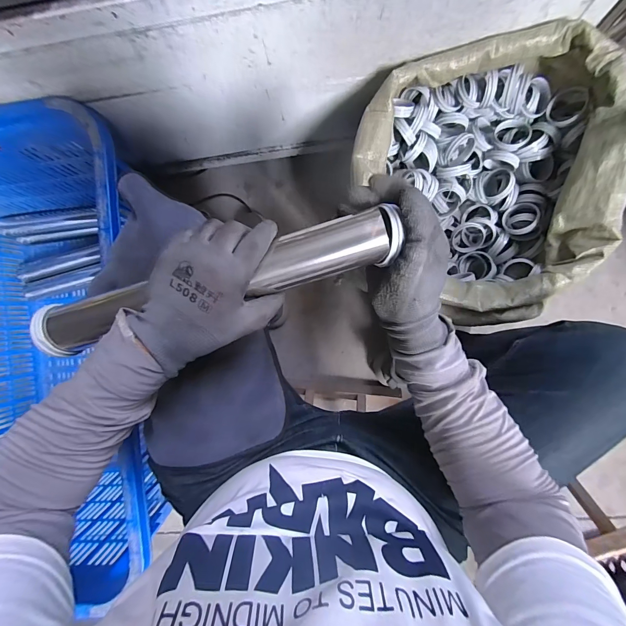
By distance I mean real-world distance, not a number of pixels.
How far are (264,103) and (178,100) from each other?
0.144m

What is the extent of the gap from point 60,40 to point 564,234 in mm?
781

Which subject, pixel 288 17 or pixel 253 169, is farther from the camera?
pixel 253 169

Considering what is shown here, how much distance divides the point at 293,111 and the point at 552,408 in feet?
2.047

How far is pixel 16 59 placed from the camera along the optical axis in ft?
1.421

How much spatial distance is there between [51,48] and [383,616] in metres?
0.704

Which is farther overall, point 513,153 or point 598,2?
point 513,153

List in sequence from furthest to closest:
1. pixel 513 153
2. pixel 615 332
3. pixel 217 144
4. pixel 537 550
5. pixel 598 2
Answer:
pixel 217 144 > pixel 513 153 > pixel 598 2 > pixel 615 332 > pixel 537 550

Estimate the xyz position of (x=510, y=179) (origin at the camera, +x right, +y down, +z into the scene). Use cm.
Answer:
(36.1, -24.4, 60.2)

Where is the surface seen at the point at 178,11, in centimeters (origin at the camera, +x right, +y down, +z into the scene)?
(-16.3, -36.5, 40.0)

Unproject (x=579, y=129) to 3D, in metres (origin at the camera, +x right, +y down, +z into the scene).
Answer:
(0.433, -0.298, 0.537)

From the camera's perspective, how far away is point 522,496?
31.5cm

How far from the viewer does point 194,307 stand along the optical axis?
0.278m

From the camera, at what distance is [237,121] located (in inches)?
25.46

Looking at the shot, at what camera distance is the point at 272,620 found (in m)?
0.224

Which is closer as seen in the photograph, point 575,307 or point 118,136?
point 118,136

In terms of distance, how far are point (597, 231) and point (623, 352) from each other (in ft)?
0.795

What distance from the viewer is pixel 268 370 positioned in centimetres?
45.3

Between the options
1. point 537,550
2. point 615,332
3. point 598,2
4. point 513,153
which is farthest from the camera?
point 513,153

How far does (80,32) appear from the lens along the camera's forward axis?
411 millimetres

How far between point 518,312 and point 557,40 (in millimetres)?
396

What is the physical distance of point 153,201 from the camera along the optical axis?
1.324 feet

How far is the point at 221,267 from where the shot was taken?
27.3cm
